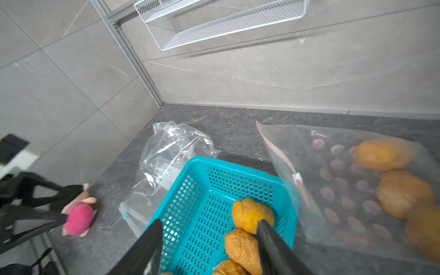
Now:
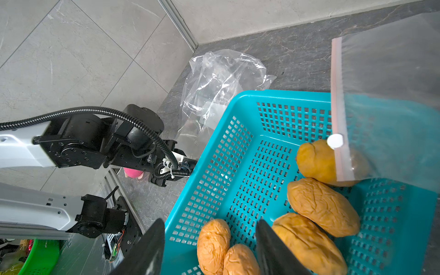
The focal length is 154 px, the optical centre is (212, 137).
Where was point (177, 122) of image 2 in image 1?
[136, 174]
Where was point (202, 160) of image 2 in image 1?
[158, 214]
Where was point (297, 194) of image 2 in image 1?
[230, 243]
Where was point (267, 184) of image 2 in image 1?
[212, 235]
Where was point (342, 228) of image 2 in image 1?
[257, 268]
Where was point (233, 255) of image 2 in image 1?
out of view
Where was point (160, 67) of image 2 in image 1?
[125, 117]
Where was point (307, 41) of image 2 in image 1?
[244, 120]
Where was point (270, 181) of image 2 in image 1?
[214, 231]
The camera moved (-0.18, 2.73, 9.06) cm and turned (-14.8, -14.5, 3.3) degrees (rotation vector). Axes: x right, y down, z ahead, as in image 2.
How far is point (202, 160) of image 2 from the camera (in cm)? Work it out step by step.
Match in image 1: (158, 214)
Lens distortion: small, but non-square pixels can throw off triangulation
Estimated depth ~ 29.2 cm
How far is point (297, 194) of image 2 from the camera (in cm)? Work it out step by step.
Match in image 1: (230, 243)
Lens distortion: small, but non-square pixels can throw off triangulation
Estimated depth ~ 22.3 cm
